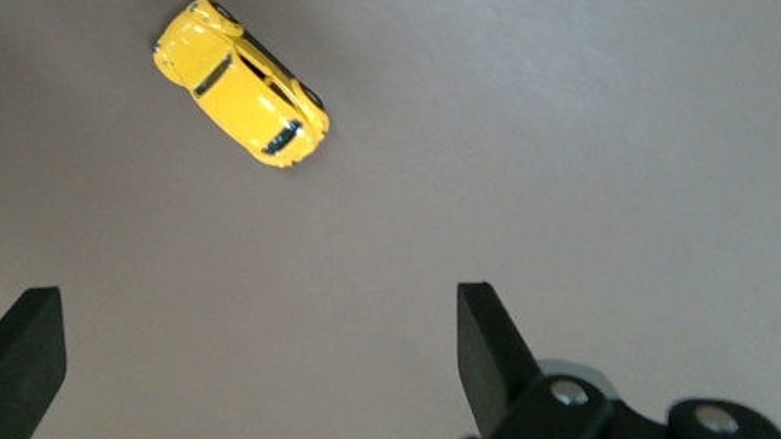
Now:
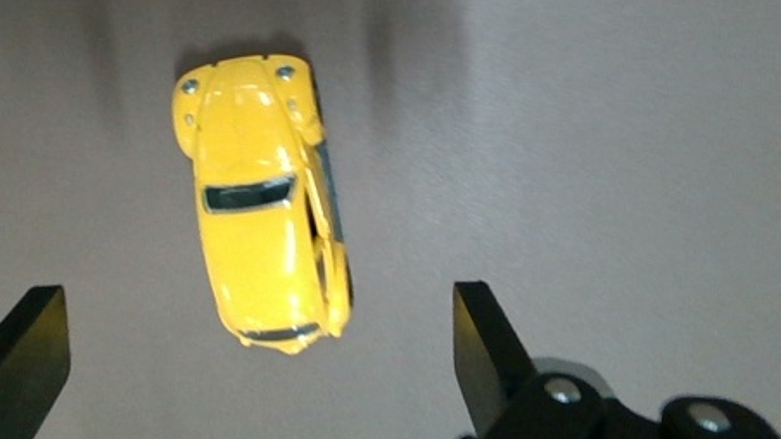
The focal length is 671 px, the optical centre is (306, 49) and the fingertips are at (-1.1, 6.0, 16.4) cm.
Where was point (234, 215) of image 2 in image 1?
[212, 89]
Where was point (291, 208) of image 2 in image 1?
[236, 67]
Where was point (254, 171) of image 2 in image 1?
[210, 64]
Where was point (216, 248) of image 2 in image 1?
[215, 110]
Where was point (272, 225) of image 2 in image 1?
[227, 81]
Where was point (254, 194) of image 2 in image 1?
[215, 74]
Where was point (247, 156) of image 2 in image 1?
[202, 59]
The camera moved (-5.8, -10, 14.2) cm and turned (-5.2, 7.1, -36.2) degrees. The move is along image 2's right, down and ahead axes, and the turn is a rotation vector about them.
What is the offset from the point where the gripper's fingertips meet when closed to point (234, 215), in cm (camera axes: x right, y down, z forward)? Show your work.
In image 1: (212, 89)
Lens distortion: small
With the camera's turn undone = (212, 89) rotated by (5.2, -7.1, 36.2) degrees = (144, -59)
Disparity in y = -59 - 215 = -274 px
Pixels from centre = -59 - 49 = -108 px
Depth = (focal length × move down - pixels from centre × move ahead) / disparity = (671 × (-10) - (-108) × 14.2) / (-274) = (-6710 - (-1533.6)) / (-274) = -5176.4 / (-274) = 18.9 cm
Right of the camera = (x - centre x) × depth / focal length = (234 - 306) × 18.9 / 671 = -2.0 cm
Down from the camera = (y - centre y) × depth / focal length = (215 - 49) × 18.9 / 671 = 4.7 cm
From the fingertips = (right, down, depth) - fingertips = (-2.0, 4.7, 18.9) - (-1.1, 6.0, 16.4) = (-0.9, -1.3, 2.5) cm
Would closing now pinch that exact spot? no
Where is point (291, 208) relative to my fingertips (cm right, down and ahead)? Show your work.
In image 1: (236, 67)
Lens distortion: small
With the camera's turn undone = (236, 67) rotated by (5.2, -7.1, 36.2) degrees = (177, -62)
Disparity in y = -62 - 208 = -270 px
Pixels from centre = -62 - 49 = -111 px
Depth = (focal length × move down - pixels from centre × move ahead) / disparity = (671 × (-10) - (-111) × 14.2) / (-270) = (-6710 - (-1576.2)) / (-270) = -5133.8 / (-270) = 19.0 cm
Right of the camera = (x - centre x) × depth / focal length = (291 - 306) × 19.0 / 671 = -0.4 cm
Down from the camera = (y - centre y) × depth / focal length = (208 - 49) × 19.0 / 671 = 4.5 cm
From the fingertips = (right, down, depth) - fingertips = (-0.4, 4.5, 19.0) - (-1.1, 6.0, 16.4) = (0.7, -1.5, 2.6) cm
Would closing now pinch that exact spot? no
